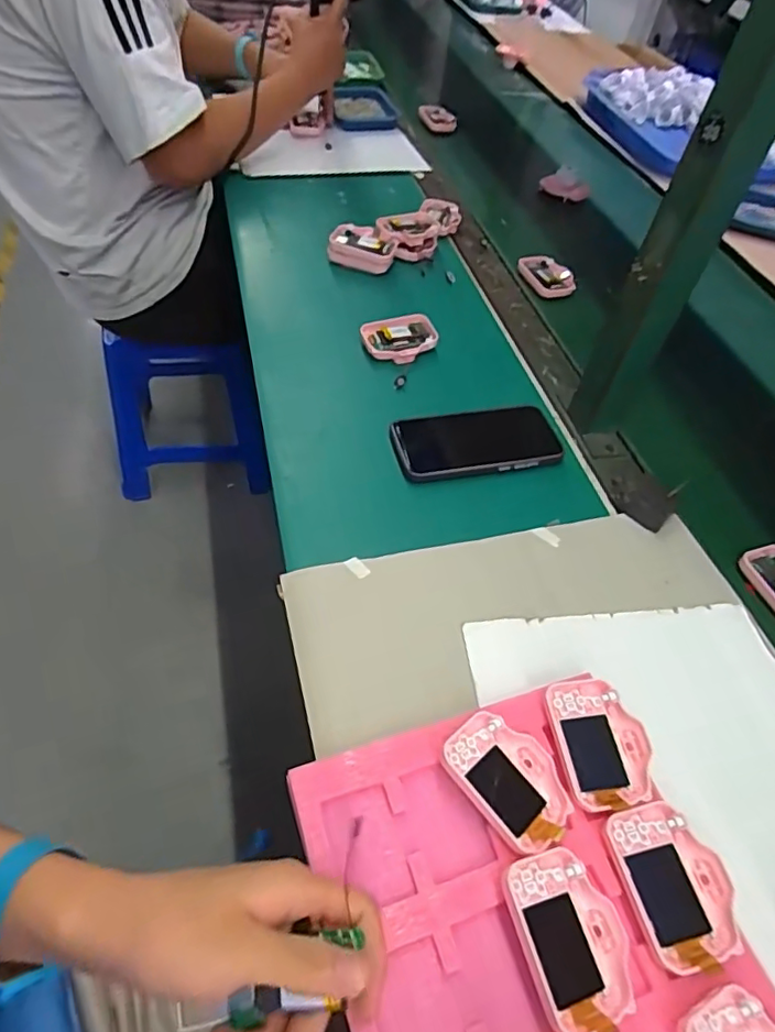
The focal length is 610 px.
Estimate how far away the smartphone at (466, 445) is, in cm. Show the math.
Edges: (394, 453), (556, 434)
Real span parallel to the image plane ~ 16.2 cm
Span in pixels = sqrt((556 - 394)**2 + (453 - 434)**2) = 163 px
Depth = focal length * real span / span in pixels = 610 * 16.2 / 163 = 60.6 cm
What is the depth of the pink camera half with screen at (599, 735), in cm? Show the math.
Edges: (583, 674), (622, 809)
Real span parallel to the image plane ~ 9.7 cm
Span in pixels = sqrt((622 - 583)**2 + (809 - 674)**2) = 141 px
Depth = focal length * real span / span in pixels = 610 * 9.7 / 141 = 42.0 cm
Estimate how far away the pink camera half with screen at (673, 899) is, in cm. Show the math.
Edges: (643, 804), (713, 967)
Real span parallel to the image plane ~ 10.7 cm
Span in pixels = sqrt((713 - 643)**2 + (967 - 804)**2) = 177 px
Depth = focal length * real span / span in pixels = 610 * 10.7 / 177 = 36.9 cm
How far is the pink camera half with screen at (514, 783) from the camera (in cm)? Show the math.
Edges: (463, 723), (562, 838)
Real span parallel to the image plane ~ 10.0 cm
Span in pixels = sqrt((562 - 463)**2 + (838 - 723)**2) = 152 px
Depth = focal length * real span / span in pixels = 610 * 10.0 / 152 = 40.1 cm
